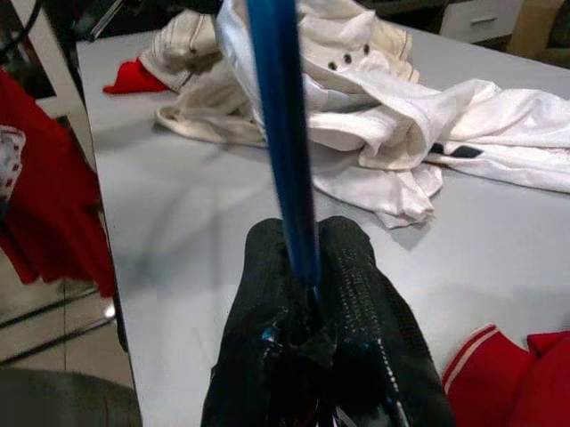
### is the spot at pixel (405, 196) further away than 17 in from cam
no

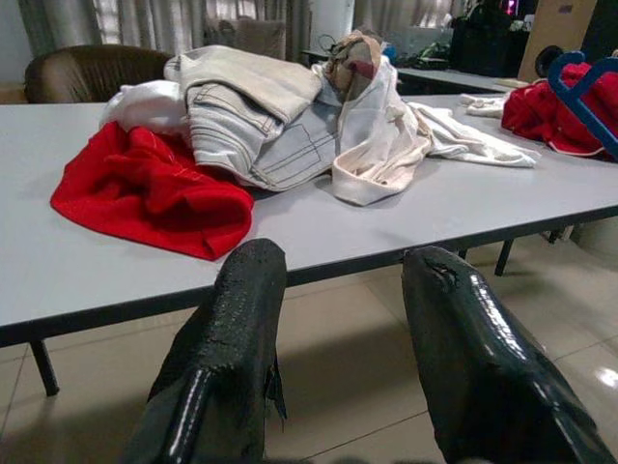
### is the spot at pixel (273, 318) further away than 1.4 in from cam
yes

